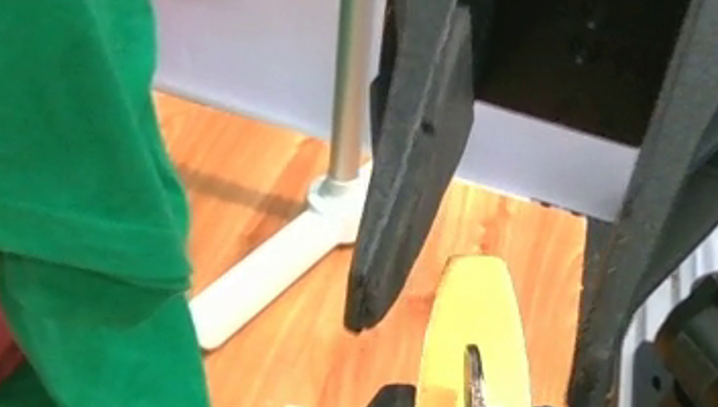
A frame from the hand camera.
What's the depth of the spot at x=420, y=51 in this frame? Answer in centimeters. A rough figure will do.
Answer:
Its depth is about 13cm.
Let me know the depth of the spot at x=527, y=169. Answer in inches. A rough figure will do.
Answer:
Its depth is about 33in.
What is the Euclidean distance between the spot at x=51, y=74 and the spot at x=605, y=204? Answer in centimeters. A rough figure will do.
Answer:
~62cm
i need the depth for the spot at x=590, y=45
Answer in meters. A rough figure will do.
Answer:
Estimated at 0.18m.
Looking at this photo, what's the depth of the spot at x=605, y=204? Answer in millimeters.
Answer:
836mm from the camera.
